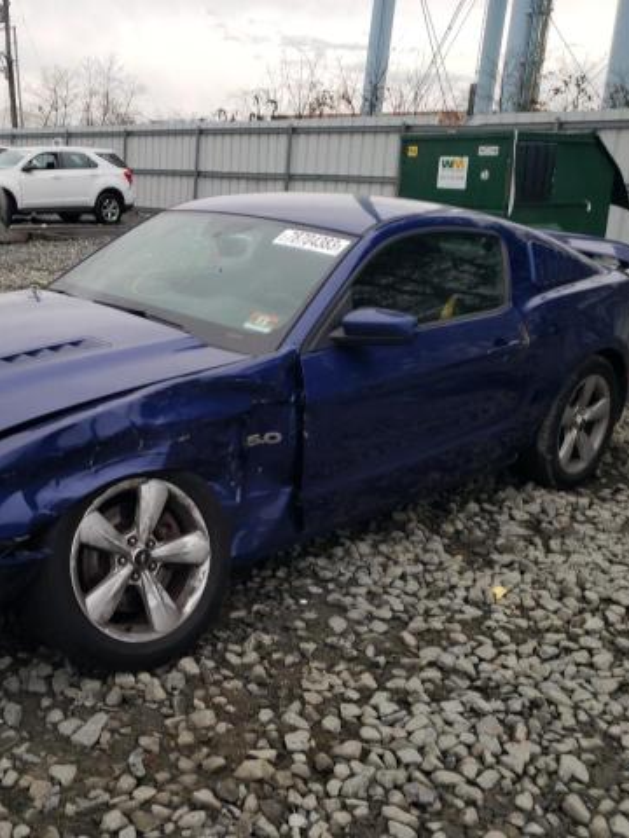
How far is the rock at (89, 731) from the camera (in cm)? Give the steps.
Endpoints: (76, 744), (107, 715)
True size ≈ 12.5 cm
Size in the image = √((107 - 76)² + (744 - 715)²) = 42 px
Focal length ≈ 840 px
Distance = focal length · true size / size in the image = 840 · 12.5 / 42 = 250.0 cm
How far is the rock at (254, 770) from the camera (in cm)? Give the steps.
Endpoints: (235, 770), (275, 770)
True size ≈ 10.9 cm
Size in the image = 275 - 235 = 40 px
Distance = focal length · true size / size in the image = 840 · 10.9 / 40 = 228.9 cm
